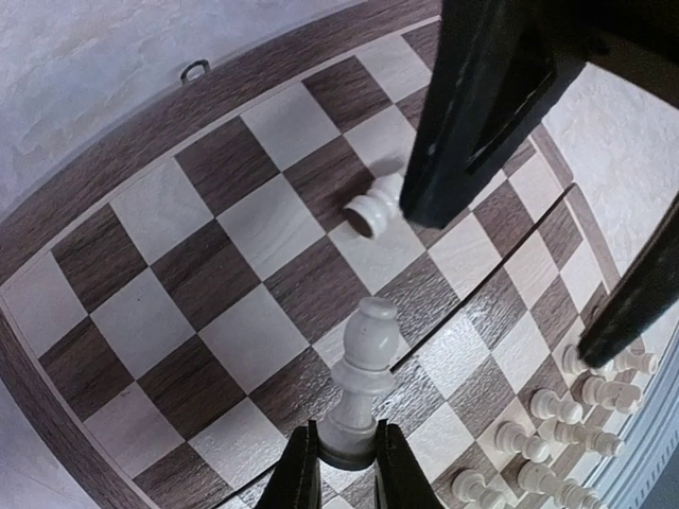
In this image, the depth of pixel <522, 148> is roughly 6.9 in.
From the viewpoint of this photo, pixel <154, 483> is 4.5 in away.
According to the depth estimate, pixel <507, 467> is 6.3 in from the camera.
